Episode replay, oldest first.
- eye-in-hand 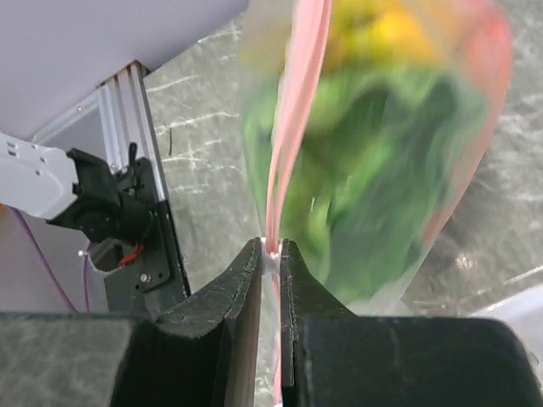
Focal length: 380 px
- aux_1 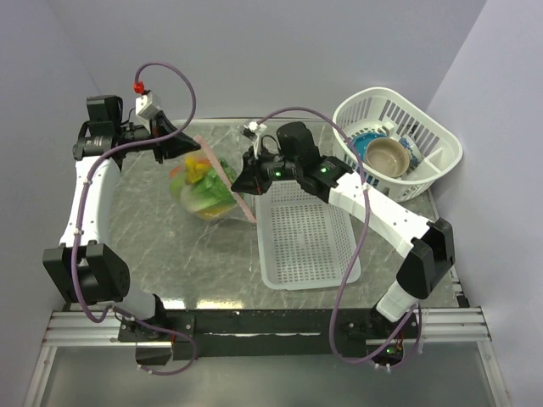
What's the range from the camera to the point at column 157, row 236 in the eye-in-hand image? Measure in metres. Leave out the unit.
0.520

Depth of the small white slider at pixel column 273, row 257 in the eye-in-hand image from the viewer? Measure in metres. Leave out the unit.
0.144

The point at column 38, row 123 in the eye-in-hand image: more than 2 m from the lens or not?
No

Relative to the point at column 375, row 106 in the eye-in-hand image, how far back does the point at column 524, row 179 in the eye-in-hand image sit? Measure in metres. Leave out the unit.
0.174

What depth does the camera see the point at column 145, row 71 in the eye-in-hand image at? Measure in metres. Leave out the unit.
0.667

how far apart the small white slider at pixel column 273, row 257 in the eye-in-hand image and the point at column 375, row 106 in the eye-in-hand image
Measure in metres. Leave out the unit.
0.096

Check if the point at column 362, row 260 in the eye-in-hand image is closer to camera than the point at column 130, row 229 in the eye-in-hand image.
Yes

